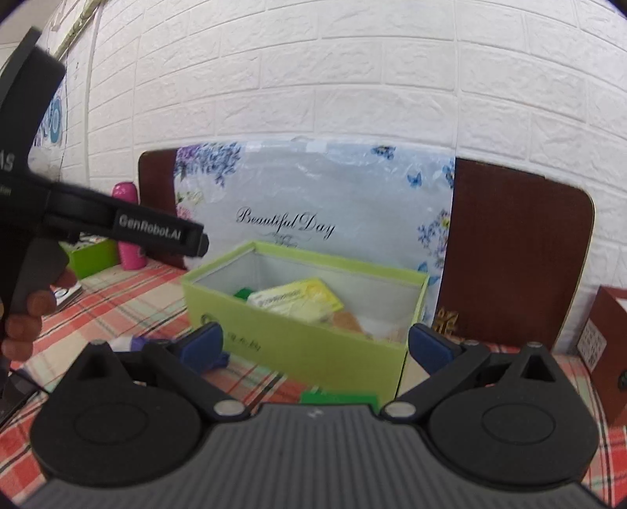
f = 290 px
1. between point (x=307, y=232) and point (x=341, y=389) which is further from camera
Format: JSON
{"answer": "point (x=307, y=232)"}
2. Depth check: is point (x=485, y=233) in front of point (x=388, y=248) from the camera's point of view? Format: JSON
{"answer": true}
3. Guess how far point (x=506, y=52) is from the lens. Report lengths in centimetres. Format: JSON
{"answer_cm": 25.1}
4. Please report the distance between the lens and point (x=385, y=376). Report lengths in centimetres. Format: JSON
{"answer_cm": 24.6}
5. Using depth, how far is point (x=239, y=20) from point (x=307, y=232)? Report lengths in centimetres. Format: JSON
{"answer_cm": 40.6}
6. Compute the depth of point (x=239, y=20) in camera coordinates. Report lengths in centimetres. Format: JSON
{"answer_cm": 38.5}
